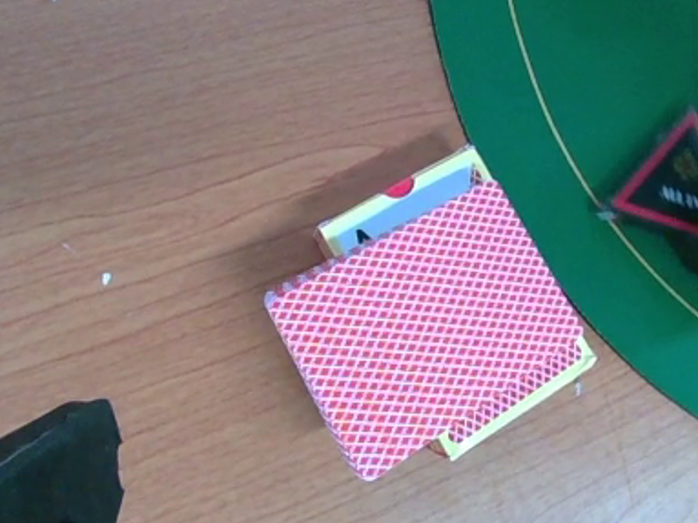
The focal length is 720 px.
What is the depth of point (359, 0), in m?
0.29
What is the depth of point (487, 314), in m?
0.24
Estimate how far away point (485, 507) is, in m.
0.26
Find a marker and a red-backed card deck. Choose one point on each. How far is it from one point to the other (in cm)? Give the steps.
Marker: pixel (673, 177), depth ≈ 29.7 cm
Red-backed card deck: pixel (423, 341), depth ≈ 23.2 cm
Difference across the image ≈ 11.6 cm
Depth difference = 29.7 - 23.2 = 6.5 cm
Total distance = √(difference across the image² + depth difference²) = √(11.6² + 6.5²) = 13.3 cm
